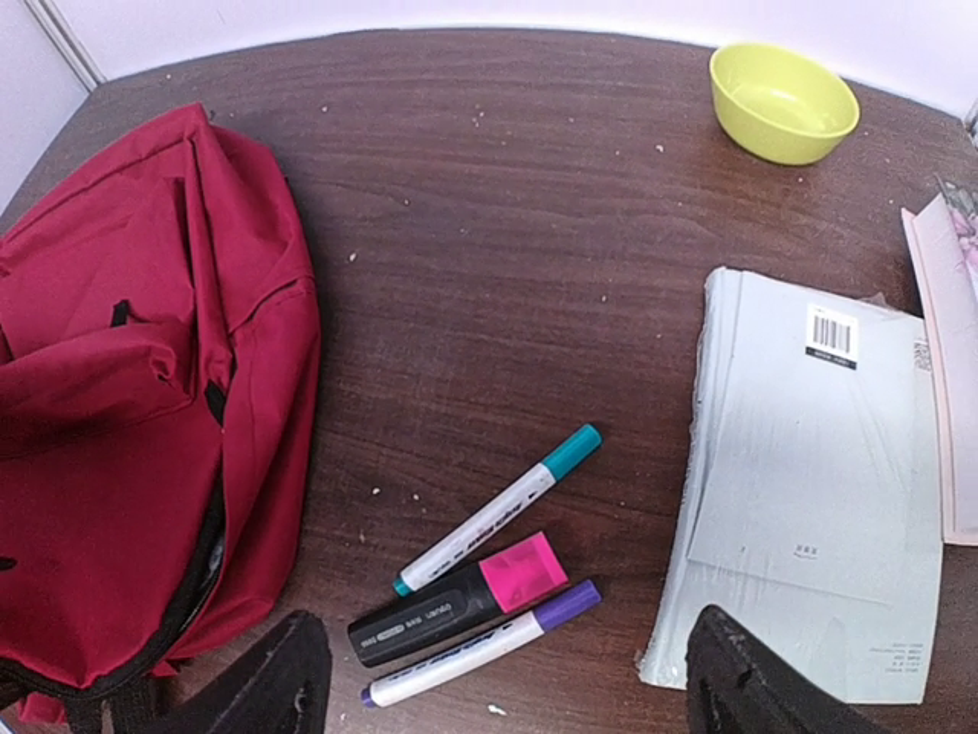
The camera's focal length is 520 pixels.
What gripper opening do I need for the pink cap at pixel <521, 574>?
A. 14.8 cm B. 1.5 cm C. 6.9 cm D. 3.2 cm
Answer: D
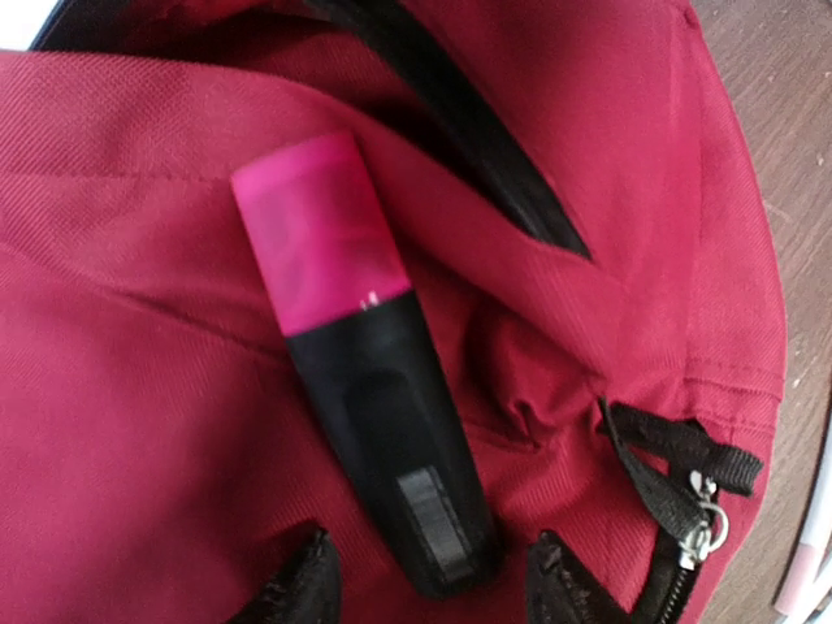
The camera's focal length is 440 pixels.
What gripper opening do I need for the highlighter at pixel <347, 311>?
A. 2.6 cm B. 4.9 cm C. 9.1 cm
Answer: A
